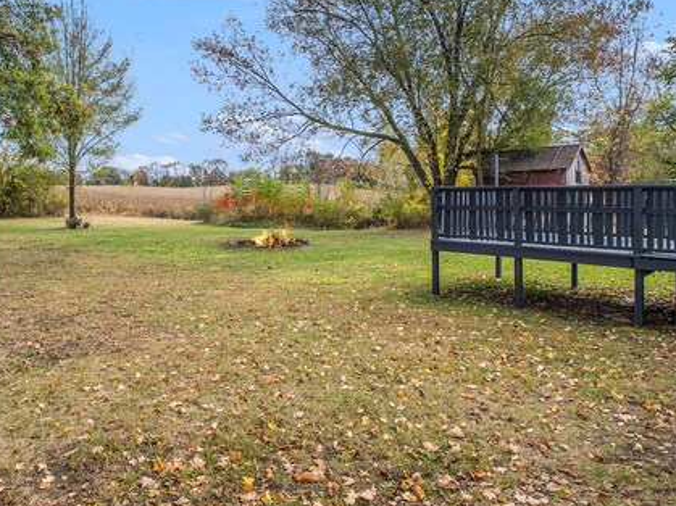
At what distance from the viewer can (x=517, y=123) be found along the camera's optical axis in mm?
15075

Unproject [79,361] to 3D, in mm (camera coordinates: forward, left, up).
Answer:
(4681, 2275, -957)

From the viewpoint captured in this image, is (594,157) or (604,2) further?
(594,157)

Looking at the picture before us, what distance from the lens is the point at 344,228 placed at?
66.1ft

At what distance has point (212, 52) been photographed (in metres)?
14.8

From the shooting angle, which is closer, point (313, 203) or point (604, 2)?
point (604, 2)

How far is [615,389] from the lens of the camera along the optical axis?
14.1 ft

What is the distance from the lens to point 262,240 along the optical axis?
43.5ft

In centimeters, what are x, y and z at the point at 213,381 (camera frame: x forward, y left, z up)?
(427, 98, -100)

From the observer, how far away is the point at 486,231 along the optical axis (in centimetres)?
729

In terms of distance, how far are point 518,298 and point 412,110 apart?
9025mm

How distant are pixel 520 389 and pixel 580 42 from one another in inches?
493

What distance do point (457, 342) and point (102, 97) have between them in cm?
1818

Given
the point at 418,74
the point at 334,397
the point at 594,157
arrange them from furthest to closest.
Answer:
the point at 594,157 > the point at 418,74 > the point at 334,397

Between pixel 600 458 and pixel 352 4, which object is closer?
pixel 600 458

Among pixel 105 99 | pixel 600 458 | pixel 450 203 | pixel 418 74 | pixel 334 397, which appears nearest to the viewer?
pixel 600 458

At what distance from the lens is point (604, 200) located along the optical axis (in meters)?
6.27

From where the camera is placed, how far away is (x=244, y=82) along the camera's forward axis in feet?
49.6

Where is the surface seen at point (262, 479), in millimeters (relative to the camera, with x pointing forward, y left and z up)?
(2930, 408, -1195)

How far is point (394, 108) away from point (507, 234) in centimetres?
881

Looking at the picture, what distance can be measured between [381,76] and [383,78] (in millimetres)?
61

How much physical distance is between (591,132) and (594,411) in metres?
20.9

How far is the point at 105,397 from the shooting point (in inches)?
154
